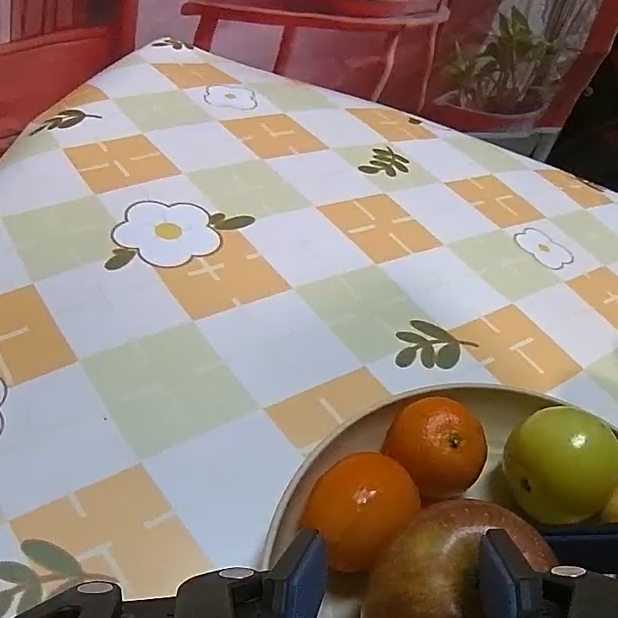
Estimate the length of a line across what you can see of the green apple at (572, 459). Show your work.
Real span: about 4.5 cm
Endpoints: (511, 490), (616, 437)
Apparent span = sqrt((616 - 511)^2 + (490 - 437)^2) = 118 px
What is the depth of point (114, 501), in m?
0.206
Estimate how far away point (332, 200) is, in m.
0.363
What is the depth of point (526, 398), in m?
0.262
